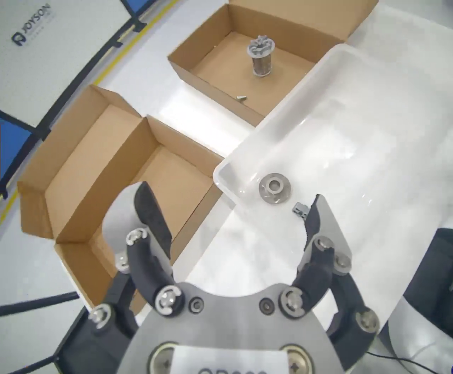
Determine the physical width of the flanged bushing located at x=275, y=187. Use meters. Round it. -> 0.05 meters
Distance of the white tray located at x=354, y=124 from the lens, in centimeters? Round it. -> 30 centimeters
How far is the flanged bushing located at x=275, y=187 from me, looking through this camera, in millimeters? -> 300 millimeters
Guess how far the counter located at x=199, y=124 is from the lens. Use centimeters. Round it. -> 38 centimeters
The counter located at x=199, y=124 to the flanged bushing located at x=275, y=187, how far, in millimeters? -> 218 millimeters
